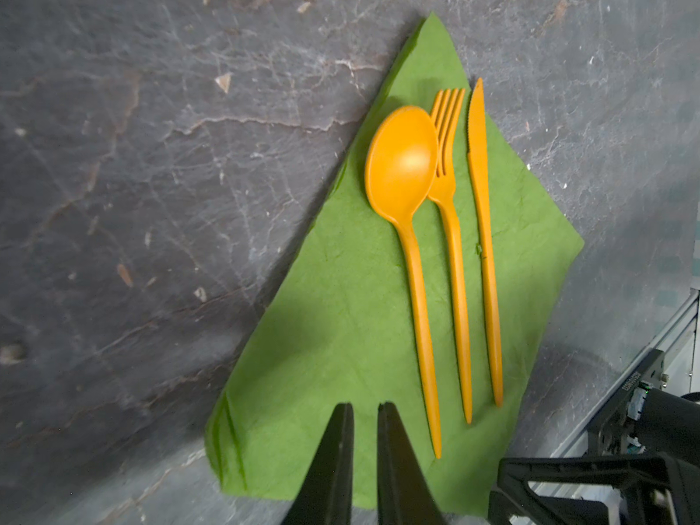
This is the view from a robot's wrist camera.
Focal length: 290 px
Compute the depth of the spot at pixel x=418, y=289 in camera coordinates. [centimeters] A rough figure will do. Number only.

14

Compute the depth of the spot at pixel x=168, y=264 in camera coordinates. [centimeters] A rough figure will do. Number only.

10

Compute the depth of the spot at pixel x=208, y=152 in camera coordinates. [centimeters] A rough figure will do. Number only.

10

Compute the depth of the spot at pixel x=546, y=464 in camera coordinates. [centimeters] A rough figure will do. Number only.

16

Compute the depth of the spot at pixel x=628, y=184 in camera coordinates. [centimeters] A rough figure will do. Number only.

28

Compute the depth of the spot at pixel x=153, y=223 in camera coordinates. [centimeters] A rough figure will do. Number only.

10

